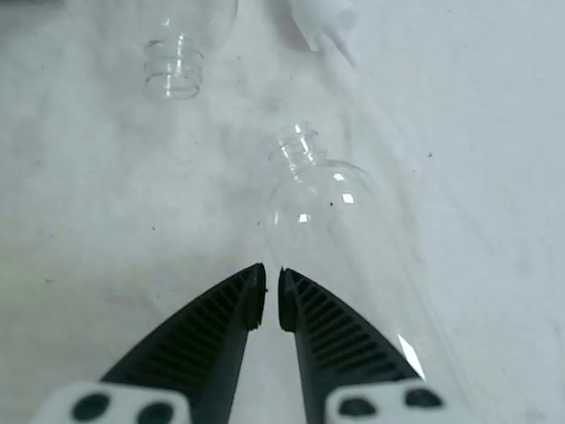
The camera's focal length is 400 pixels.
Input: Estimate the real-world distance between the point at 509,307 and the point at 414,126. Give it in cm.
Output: It's about 9.1 cm.
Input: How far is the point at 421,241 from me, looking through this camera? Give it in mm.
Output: About 177 mm from the camera.
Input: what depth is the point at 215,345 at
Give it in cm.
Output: The point at 215,345 sits about 9.6 cm away.
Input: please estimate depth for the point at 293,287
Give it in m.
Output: 0.122 m.
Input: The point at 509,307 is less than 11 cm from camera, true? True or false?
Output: false
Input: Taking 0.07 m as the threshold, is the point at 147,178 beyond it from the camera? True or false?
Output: true
